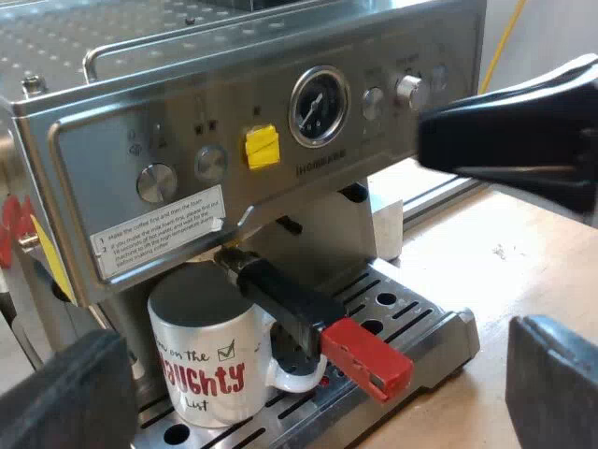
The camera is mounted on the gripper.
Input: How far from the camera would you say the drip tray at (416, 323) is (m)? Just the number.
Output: 0.496
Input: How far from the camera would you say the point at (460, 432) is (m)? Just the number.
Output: 0.462
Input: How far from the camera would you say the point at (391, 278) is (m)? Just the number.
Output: 0.555
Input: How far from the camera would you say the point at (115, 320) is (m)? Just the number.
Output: 0.407
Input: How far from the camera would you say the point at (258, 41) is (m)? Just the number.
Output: 0.281
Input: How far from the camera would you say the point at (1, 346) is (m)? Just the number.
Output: 0.510
